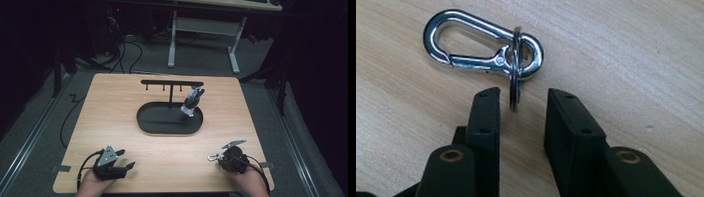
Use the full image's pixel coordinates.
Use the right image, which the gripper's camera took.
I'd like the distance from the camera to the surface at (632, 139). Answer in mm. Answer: 116 mm
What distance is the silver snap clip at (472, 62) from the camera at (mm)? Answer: 110 mm
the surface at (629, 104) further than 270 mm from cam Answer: No
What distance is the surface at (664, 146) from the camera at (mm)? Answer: 117 mm
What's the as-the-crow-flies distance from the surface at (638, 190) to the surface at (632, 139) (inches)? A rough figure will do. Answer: 2 in
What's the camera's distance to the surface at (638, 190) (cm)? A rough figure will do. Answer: 6 cm
